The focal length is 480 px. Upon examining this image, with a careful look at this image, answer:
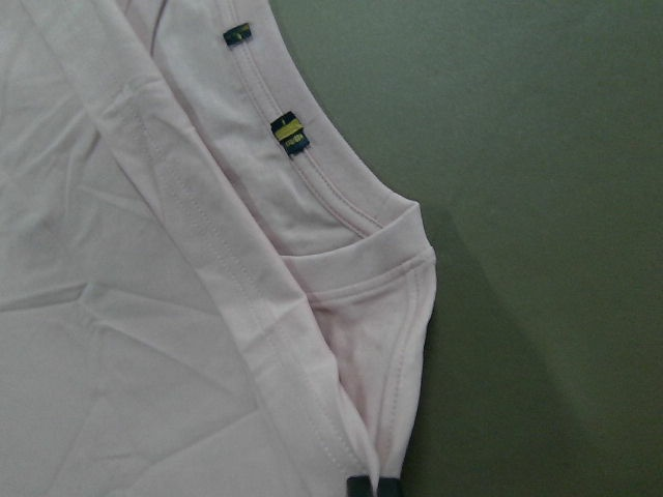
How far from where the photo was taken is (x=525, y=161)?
7.73 inches

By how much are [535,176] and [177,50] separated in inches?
6.50

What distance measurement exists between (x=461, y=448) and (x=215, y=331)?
11.7cm

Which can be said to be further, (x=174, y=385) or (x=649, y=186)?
(x=174, y=385)

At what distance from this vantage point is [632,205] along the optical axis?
0.190m

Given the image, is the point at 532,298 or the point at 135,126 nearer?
the point at 532,298

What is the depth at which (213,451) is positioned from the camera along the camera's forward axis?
0.216 m

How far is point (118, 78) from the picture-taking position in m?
0.219

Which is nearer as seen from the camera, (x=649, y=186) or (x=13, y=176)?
(x=649, y=186)

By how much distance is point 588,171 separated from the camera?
19.2 centimetres

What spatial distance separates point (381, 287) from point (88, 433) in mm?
155

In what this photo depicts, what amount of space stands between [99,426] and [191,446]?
1.80 inches

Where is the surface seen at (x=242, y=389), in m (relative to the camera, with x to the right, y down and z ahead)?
(-0.040, 0.063, 0.213)

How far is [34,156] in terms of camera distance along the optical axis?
22.8cm

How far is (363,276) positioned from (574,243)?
87mm

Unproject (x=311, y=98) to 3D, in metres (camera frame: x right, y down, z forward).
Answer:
(-0.009, -0.064, 0.208)

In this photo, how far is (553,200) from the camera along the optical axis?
0.195 m

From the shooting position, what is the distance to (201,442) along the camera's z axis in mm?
217

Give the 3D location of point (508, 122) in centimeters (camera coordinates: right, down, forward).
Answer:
(7.2, -5.1, 19.7)

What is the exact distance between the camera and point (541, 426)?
196 millimetres

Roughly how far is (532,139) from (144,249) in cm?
17.6
